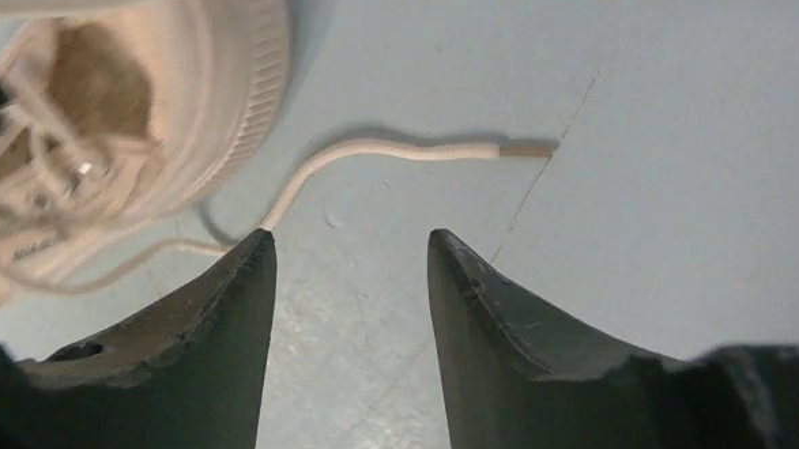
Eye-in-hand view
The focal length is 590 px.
the shoe seen at (140, 70) axial distance ahead of gripper (centimetres): 9.3
the shoe seen at (140, 70) left/right of gripper: left
